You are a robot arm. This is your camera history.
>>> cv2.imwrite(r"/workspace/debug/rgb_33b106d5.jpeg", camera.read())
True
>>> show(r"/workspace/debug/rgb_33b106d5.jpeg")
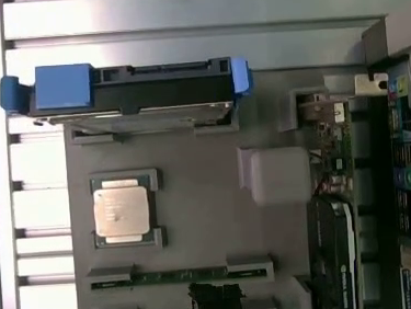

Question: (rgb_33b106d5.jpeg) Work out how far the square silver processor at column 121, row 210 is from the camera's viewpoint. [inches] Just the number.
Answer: 13.4

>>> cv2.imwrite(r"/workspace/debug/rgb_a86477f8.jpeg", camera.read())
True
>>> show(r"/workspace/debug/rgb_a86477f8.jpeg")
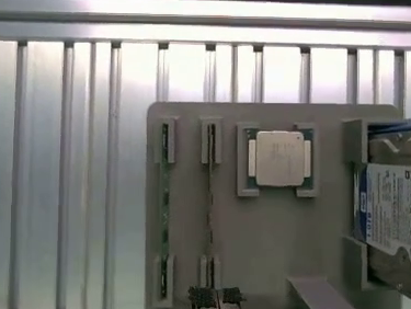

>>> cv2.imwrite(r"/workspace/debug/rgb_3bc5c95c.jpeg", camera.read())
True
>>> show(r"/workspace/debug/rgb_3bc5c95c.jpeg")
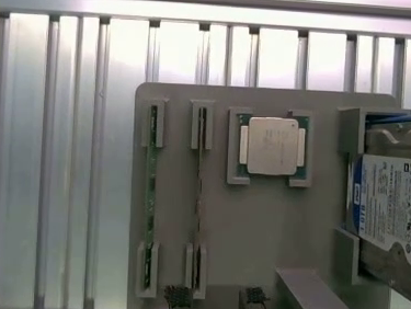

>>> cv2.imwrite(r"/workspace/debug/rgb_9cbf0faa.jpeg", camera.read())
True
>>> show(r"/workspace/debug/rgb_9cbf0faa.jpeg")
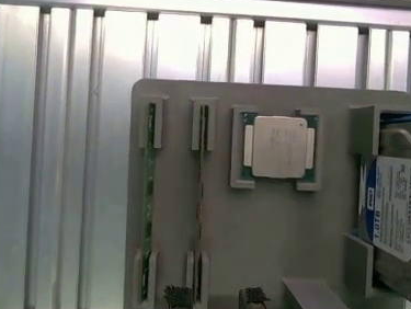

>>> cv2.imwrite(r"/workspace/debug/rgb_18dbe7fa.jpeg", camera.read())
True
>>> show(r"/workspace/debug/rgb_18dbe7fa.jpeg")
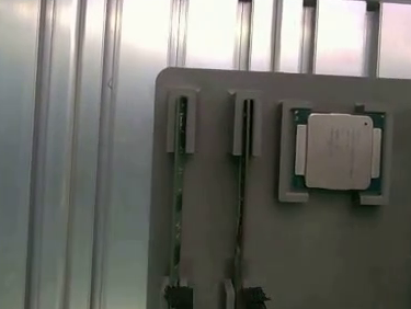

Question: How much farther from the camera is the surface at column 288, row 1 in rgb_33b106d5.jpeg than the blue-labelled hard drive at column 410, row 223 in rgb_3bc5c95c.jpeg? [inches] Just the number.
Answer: 4.6

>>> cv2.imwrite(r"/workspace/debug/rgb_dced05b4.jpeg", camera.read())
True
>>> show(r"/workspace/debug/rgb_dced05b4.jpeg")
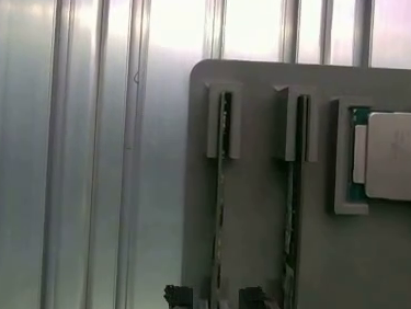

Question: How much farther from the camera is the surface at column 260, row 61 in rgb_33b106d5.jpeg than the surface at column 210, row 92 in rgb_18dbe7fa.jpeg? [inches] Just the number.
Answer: 4.2

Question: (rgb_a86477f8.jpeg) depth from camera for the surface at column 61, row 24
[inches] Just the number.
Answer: 14.1

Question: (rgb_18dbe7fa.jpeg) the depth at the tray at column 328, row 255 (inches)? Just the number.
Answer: 10.3

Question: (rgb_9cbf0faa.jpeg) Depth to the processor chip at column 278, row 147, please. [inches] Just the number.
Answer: 12.0

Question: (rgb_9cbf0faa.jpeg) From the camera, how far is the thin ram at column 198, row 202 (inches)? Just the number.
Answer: 12.3

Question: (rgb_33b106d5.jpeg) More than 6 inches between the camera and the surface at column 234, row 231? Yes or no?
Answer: yes

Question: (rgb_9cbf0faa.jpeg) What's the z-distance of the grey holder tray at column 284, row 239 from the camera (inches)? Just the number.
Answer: 12.6

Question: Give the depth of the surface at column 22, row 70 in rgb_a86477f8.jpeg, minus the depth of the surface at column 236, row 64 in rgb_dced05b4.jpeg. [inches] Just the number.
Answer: 5.4

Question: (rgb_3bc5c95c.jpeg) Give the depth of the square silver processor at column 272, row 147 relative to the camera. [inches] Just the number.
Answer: 12.9

